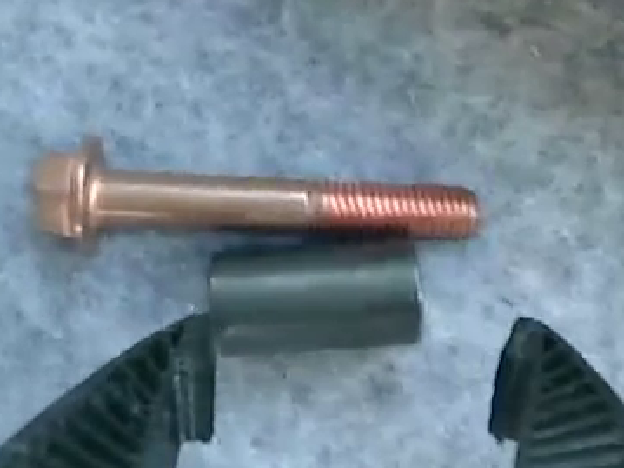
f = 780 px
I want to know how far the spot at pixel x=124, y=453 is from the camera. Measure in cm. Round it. 10 cm.
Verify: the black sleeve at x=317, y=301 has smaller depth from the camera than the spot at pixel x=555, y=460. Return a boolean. False
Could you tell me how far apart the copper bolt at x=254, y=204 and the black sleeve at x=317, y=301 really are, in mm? 20 mm.
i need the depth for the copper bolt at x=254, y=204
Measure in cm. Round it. 14 cm.
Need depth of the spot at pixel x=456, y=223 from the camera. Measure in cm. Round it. 14 cm.
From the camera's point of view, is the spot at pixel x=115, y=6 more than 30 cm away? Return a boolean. False
